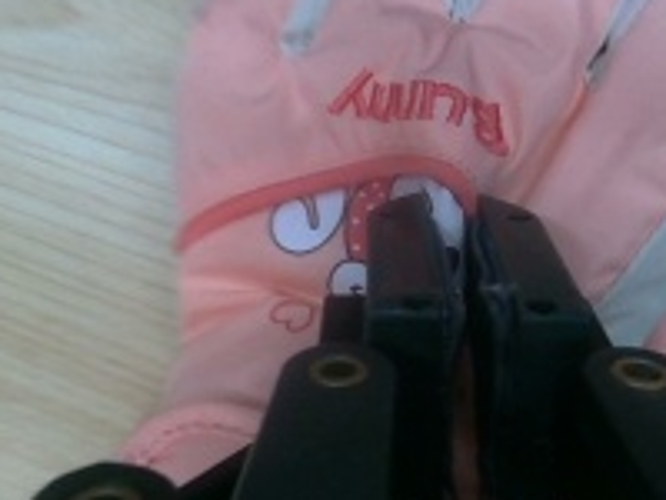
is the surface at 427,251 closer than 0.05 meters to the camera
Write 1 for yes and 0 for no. 0
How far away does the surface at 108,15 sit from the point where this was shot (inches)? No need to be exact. 6
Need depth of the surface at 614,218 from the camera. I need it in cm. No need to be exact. 11
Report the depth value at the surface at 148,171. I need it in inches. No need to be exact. 6
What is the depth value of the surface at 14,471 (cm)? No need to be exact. 13
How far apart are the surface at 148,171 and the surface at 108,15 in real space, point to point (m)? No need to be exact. 0.04
